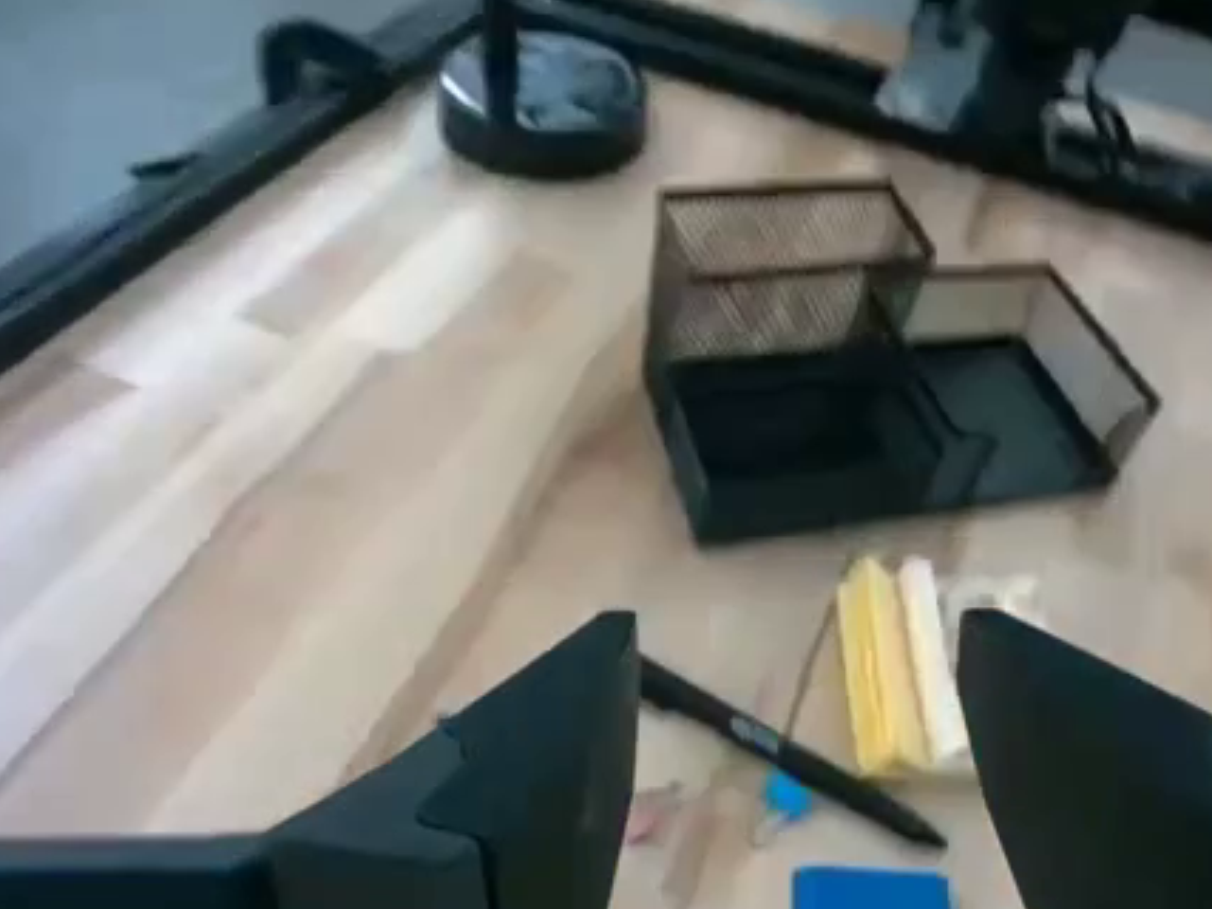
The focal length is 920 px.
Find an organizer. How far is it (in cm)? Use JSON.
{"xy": [884, 384], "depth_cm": 44.8}
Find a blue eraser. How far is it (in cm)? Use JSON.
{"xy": [852, 901], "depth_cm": 28.8}
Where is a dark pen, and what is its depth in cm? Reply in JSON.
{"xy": [668, 691], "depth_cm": 32.6}
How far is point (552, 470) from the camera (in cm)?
39.3
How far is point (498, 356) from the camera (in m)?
0.435
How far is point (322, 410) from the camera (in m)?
0.398
